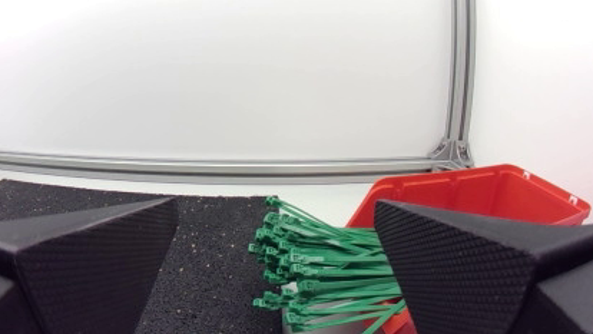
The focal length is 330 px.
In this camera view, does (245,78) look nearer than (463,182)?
No

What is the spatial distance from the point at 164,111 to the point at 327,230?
457 mm

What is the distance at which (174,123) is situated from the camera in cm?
61.3

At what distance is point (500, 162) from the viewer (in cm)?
50.6

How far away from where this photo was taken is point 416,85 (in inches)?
24.24

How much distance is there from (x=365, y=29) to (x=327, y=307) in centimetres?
51.4

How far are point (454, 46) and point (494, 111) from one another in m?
0.159

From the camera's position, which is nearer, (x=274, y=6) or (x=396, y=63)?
(x=274, y=6)

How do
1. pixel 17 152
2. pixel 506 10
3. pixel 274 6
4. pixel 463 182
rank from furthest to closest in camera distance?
pixel 17 152 > pixel 274 6 > pixel 506 10 > pixel 463 182

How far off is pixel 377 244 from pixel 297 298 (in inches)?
3.73

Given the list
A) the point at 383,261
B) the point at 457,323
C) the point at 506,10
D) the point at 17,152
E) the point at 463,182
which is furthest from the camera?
the point at 17,152

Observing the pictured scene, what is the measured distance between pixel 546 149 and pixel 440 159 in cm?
26.3

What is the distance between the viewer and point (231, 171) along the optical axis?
60.9 cm

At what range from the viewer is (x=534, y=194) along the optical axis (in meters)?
0.297

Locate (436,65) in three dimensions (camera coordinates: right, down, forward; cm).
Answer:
(29.0, -20.1, 60.3)

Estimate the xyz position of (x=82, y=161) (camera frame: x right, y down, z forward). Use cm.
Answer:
(-45.3, 0.2, 58.6)

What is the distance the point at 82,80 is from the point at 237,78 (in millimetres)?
346

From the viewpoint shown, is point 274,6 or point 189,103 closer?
point 274,6

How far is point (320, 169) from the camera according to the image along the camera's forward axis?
61.8 centimetres

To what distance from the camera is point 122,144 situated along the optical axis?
62.1cm

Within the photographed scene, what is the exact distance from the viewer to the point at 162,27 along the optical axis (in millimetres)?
547

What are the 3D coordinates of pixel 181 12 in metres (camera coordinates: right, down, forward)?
(-0.219, -0.290, 0.539)

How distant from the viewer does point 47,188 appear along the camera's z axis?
1.603ft
